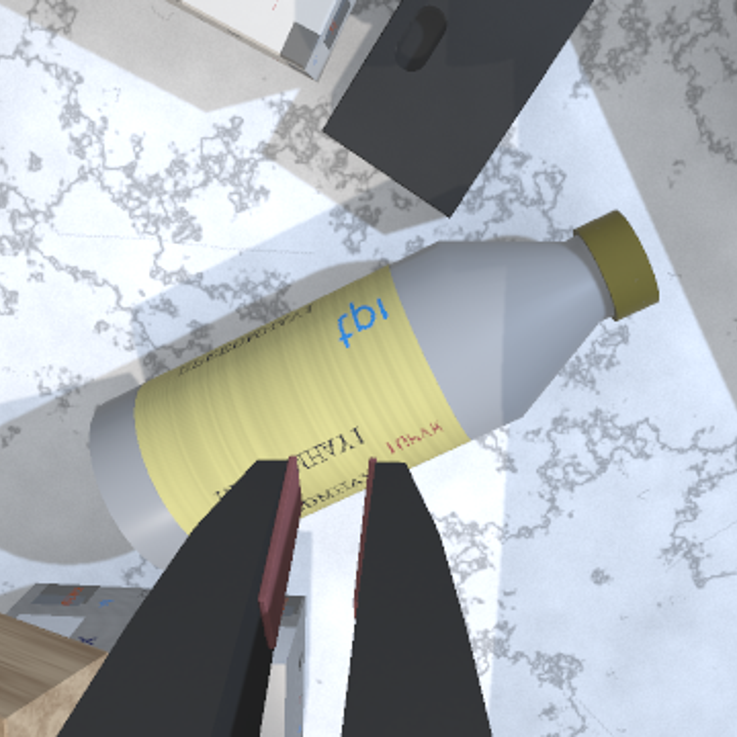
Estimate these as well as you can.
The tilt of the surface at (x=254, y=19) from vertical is 90 degrees.
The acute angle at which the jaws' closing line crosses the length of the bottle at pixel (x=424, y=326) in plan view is 26 degrees.
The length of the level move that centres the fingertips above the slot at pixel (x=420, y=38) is 93 mm.
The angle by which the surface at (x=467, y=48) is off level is 0 degrees.
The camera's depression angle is 77 degrees.
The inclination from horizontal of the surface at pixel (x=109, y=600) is 90 degrees.
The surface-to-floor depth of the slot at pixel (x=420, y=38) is 6 mm.
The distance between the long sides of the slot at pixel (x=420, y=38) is 10 mm.
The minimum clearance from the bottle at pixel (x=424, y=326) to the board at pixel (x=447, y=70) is 7 mm.
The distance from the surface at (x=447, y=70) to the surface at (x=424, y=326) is 79 mm.
